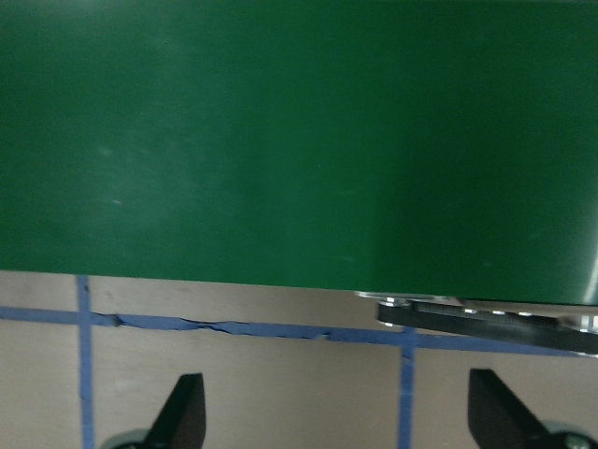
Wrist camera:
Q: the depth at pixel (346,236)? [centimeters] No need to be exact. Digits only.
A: 23
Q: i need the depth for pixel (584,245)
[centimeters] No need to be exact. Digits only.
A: 22
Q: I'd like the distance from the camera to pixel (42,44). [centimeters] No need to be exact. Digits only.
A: 24
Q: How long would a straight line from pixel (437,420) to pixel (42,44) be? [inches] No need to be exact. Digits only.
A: 14
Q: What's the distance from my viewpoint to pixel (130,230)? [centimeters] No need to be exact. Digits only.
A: 24
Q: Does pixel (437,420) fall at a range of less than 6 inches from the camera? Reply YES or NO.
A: NO
